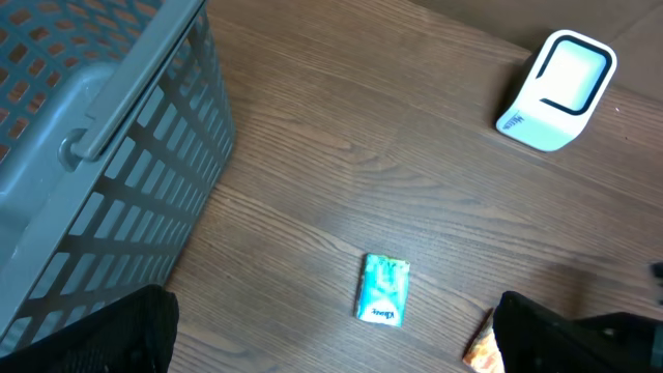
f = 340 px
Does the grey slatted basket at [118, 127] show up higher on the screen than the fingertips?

Yes

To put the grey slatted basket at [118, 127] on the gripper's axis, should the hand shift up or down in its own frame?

Up

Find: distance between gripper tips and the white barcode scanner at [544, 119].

Around 42.6 cm

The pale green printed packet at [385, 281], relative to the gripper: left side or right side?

Right

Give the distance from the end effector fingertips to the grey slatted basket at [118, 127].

Around 13.7 cm

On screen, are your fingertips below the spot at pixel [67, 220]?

Yes

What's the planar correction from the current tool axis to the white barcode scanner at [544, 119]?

26.0 cm right; 3.3 cm down

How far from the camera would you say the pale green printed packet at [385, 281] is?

Around 38.7 cm

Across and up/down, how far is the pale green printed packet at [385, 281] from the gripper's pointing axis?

6.1 cm right; 19.4 cm down

